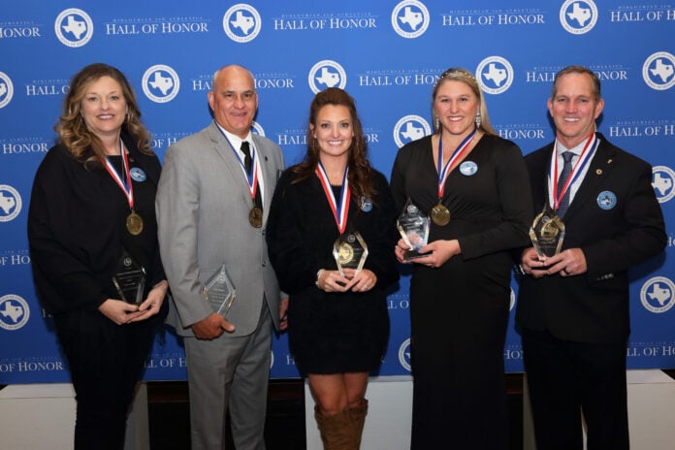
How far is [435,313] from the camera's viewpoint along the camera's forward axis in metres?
2.79

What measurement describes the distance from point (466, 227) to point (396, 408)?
1.35 metres

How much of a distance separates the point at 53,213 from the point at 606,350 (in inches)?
100

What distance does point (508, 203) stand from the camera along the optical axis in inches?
107

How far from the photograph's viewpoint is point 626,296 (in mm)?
2850

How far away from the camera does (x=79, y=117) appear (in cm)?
271

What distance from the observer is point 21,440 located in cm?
360

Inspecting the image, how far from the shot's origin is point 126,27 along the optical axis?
13.1 feet

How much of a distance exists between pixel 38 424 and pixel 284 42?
112 inches

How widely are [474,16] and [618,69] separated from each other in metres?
1.02

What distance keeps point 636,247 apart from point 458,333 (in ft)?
2.92

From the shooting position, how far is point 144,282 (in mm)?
2686

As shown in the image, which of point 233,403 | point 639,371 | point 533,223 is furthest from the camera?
point 639,371

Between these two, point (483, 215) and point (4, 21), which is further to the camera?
point (4, 21)

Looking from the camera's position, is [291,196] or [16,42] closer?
[291,196]

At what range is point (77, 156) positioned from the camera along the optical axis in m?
2.64

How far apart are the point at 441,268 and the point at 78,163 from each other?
1.69m

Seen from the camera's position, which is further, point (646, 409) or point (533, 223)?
point (646, 409)

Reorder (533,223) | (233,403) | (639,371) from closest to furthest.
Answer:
(533,223), (233,403), (639,371)

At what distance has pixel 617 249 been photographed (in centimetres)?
270

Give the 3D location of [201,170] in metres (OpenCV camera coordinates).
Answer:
(-0.63, -0.25, 2.79)

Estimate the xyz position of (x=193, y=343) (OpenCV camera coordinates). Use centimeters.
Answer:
(-70, 58, 292)

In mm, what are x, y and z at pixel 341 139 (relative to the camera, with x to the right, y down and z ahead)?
(20, -388, 2721)
